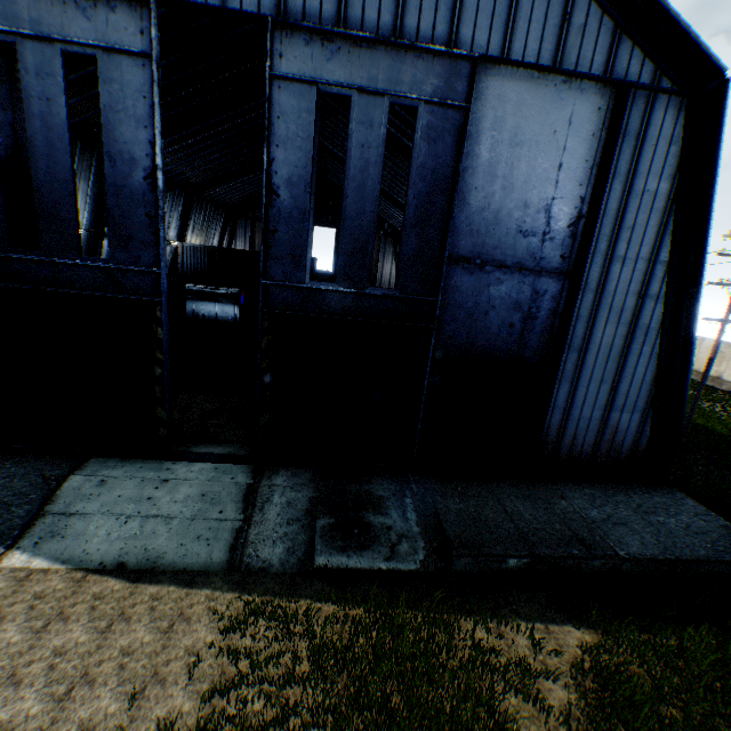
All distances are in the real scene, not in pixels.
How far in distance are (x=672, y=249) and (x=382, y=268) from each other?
47045 millimetres

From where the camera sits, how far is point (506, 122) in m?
8.80

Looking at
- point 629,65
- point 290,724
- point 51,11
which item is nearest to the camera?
point 290,724

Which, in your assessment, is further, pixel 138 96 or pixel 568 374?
pixel 568 374

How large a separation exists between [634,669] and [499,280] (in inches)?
333

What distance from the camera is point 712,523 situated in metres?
9.95

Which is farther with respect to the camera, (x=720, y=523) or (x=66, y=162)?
(x=720, y=523)

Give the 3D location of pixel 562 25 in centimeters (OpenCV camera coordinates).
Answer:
(451, -779, 838)

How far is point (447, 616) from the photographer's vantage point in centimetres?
714

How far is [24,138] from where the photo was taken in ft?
27.9

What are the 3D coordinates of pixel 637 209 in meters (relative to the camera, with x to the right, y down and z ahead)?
(7.17, -4.11, 9.62)

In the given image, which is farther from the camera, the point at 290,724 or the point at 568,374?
the point at 568,374

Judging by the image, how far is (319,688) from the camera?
5699 millimetres

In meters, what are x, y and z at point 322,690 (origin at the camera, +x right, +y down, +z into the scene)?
(-0.63, 4.80, 5.40)

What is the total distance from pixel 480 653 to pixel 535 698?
919 mm

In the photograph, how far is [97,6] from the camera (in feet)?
24.5

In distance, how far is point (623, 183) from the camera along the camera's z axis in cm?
942

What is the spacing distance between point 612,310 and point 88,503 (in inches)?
564

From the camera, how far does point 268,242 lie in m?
8.94

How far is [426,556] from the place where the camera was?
8242 millimetres

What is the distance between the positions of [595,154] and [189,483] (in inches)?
518

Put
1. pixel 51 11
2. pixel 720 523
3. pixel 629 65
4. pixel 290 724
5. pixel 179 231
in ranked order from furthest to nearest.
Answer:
1. pixel 179 231
2. pixel 720 523
3. pixel 629 65
4. pixel 51 11
5. pixel 290 724

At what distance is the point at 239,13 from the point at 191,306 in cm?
2026
